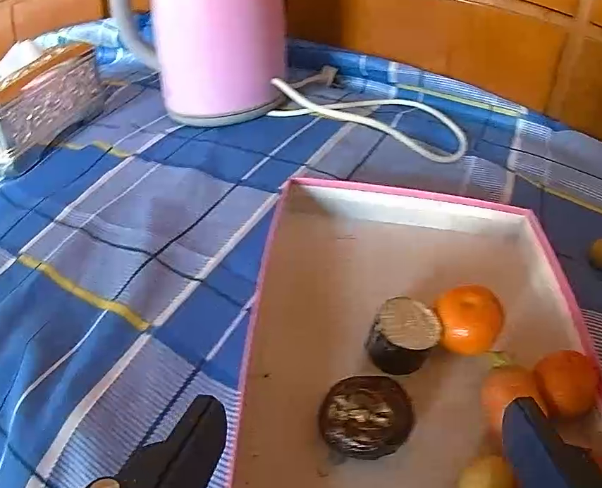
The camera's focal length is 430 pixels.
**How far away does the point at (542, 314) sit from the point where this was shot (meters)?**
Around 0.255 meters.

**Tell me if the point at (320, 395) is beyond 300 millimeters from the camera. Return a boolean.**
False

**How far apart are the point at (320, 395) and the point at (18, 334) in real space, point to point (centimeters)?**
approx 20.1 centimeters

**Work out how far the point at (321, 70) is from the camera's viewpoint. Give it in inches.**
The depth is 21.8 inches.

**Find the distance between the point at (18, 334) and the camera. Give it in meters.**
Roughly 0.238 meters from the viewpoint.

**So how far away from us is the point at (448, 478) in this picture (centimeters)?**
17.6 centimeters from the camera.

